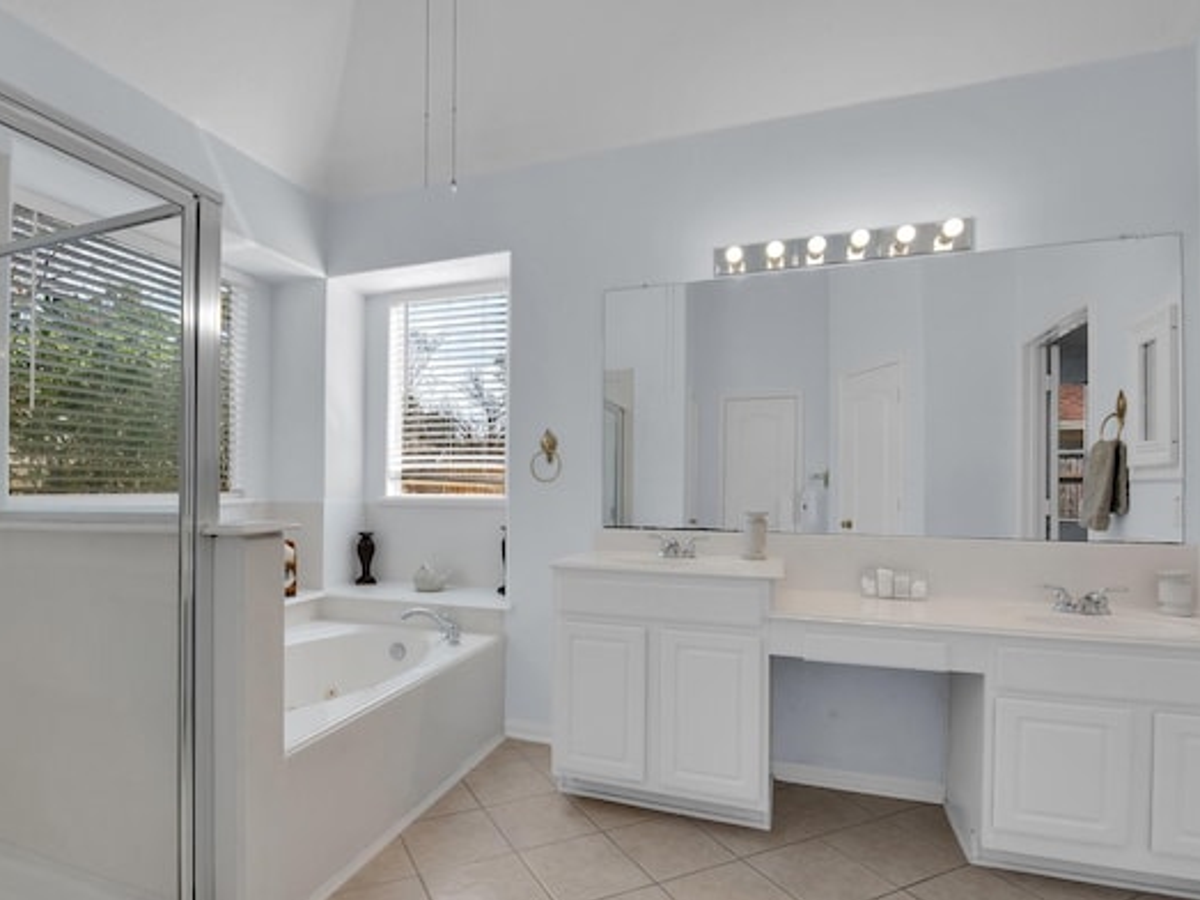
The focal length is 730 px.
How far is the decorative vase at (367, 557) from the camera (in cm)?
407.4
